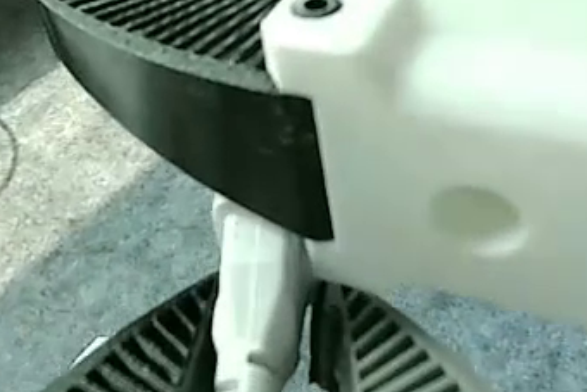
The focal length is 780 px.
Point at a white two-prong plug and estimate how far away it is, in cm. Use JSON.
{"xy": [256, 334], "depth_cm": 10.8}
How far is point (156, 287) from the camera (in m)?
0.385
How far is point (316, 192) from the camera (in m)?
0.105
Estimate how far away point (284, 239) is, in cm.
11.1
